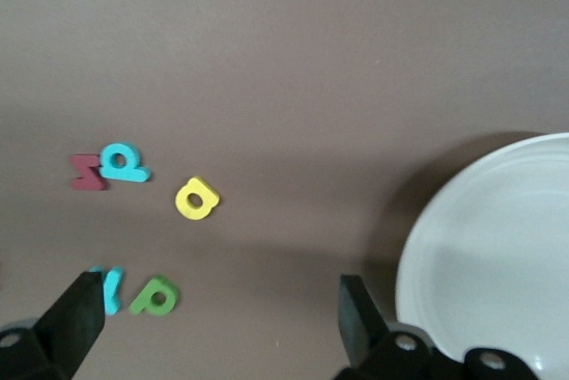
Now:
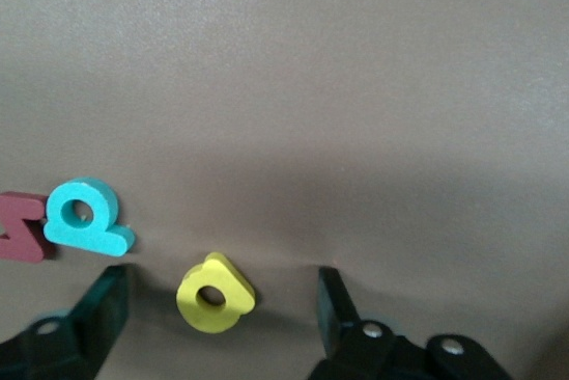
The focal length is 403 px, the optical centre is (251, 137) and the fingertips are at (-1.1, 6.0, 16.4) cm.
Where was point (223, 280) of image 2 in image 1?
[200, 189]
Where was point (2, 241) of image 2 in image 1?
[77, 180]
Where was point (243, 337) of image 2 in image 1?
[213, 221]
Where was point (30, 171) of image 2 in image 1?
[90, 141]
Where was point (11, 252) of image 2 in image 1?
[83, 186]
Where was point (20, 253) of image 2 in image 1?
[87, 186]
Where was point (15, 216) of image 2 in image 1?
[83, 165]
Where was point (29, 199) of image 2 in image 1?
[90, 156]
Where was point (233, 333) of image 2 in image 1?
[208, 219]
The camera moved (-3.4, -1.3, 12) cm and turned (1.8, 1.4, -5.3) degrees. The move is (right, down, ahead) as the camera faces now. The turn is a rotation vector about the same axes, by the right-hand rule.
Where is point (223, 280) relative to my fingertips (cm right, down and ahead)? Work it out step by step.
Match in image 1: (200, 189)
Lens distortion: small
With the camera's turn undone = (200, 189) rotated by (-1.8, -1.4, 5.3) degrees = (185, 197)
Disparity in y = 197 - 280 = -83 px
Pixels from centre = 197 - 137 = 60 px
Depth = (focal length * move down - pixels from centre * move ahead) / disparity = (403 * (-1.3) - 60 * 12) / (-83) = (-523.9 - 720) / (-83) = -1243.9 / (-83) = 15.0 cm
Right of the camera = (x - centre x) * depth / focal length = (223 - 251) * 15.0 / 403 = -1.0 cm
Down from the camera = (y - centre y) * depth / focal length = (280 - 137) * 15.0 / 403 = 5.3 cm
Offset = (right, down, depth) - fingertips = (-1.0, 5.3, 15.0) - (-1.1, 6.0, 16.4) = (0.1, -0.7, -1.4) cm
Between the fingers? yes
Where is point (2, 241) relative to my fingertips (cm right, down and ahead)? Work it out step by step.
Match in image 1: (77, 180)
Lens distortion: small
With the camera's turn undone = (77, 180) rotated by (-1.8, -1.4, 5.3) degrees = (61, 176)
Disparity in y = 176 - 241 = -65 px
Pixels from centre = 176 - 137 = 39 px
Depth = (focal length * move down - pixels from centre * move ahead) / disparity = (403 * (-1.3) - 39 * 12) / (-65) = (-523.9 - 468) / (-65) = -991.9 / (-65) = 15.3 cm
Right of the camera ~ -9.6 cm
Down from the camera ~ 4.0 cm
Offset = (right, down, depth) - fingertips = (-9.6, 4.0, 15.3) - (-1.1, 6.0, 16.4) = (-8.5, -2.0, -1.1) cm
Between the fingers? no
